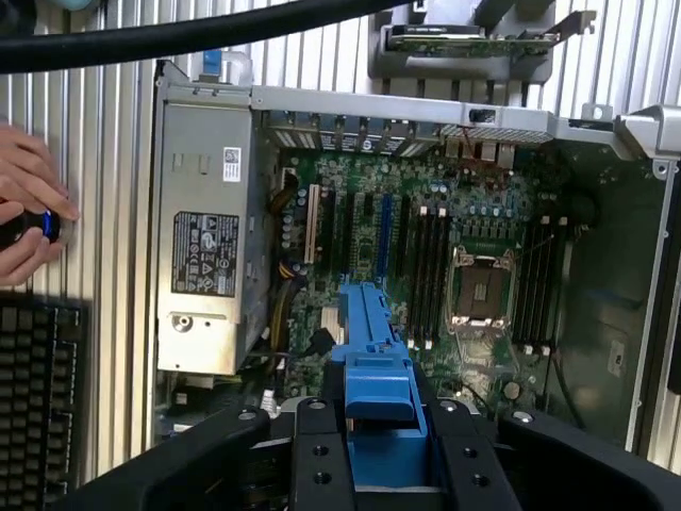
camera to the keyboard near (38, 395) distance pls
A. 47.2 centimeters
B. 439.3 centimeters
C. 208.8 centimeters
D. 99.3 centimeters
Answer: A
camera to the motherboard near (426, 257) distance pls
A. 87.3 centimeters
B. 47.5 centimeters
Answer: B
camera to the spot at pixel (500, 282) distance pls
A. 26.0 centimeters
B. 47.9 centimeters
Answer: B
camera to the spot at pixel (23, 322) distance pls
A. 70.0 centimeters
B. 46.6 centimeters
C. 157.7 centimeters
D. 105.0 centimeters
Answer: B
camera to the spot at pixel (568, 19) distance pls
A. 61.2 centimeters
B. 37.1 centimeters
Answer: B
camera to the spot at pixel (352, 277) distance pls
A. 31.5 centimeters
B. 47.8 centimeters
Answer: B
